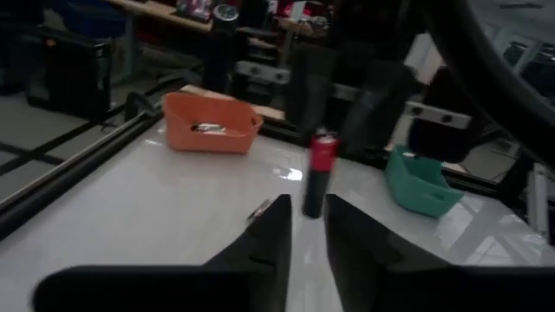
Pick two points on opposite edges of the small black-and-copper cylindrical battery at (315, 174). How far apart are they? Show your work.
Physical size ≈ 1.1 cm
Edge pixels: (308, 173), (329, 177)
Apparent size = √((329 - 308)² + (177 - 173)²) = 21 px
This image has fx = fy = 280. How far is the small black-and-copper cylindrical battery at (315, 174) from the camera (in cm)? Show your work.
Distance = focal length · physical size / apparent size = 280 · 1.1 / 21 = 14.7 cm
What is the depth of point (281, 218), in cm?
8.2
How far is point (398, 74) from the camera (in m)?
0.179
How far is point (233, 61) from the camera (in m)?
0.230
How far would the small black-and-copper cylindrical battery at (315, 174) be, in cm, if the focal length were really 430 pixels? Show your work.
Distance = focal length · physical size / apparent size = 430 · 1.1 / 21 = 22.5 cm
